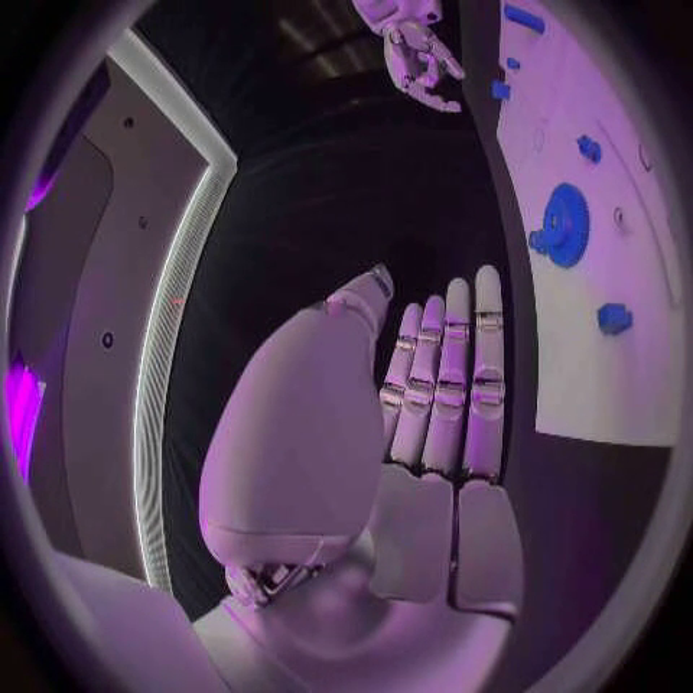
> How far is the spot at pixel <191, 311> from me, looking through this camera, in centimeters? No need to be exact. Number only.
101
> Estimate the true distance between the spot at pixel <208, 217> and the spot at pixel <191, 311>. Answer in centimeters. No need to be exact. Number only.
65
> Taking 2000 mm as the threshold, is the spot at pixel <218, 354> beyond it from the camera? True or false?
false
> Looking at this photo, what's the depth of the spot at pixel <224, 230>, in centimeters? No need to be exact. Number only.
107
